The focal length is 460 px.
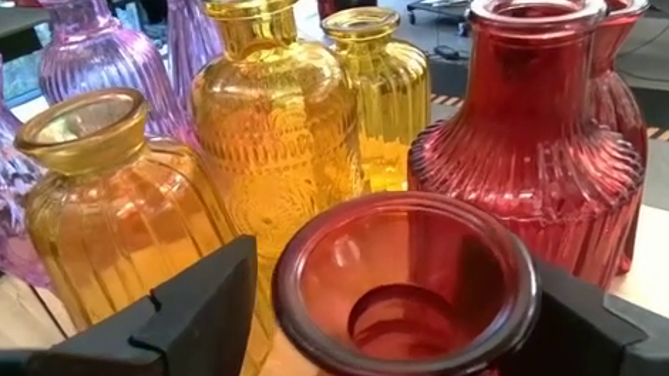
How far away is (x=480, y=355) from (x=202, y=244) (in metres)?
0.096

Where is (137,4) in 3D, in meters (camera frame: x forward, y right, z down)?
(2.287, -1.000, -0.926)

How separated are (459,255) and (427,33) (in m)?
3.491

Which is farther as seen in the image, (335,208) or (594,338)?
(335,208)

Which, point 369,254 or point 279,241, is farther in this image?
point 279,241

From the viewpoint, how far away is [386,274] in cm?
9.6

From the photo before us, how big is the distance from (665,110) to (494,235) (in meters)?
2.586

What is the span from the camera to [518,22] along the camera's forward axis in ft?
0.323

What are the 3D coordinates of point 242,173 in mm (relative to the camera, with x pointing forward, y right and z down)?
(166, -33, -5)

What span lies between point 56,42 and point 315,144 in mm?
154

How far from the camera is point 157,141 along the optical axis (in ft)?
0.468

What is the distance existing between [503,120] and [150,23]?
2850 millimetres

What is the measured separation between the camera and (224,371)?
0.081 metres

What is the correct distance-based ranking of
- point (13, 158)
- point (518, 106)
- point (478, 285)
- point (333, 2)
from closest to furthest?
point (478, 285) → point (518, 106) → point (13, 158) → point (333, 2)

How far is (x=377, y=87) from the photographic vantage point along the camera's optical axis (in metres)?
0.209

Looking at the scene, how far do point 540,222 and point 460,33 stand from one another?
11.248ft

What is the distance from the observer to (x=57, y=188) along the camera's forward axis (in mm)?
127

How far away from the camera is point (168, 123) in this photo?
0.857 feet

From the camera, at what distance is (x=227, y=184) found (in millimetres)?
169

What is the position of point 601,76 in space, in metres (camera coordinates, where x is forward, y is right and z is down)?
(0.158, 0.091, -0.038)

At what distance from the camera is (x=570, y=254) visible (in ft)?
0.366

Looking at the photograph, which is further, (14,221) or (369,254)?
(14,221)

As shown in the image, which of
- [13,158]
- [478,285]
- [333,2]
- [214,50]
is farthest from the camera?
[333,2]
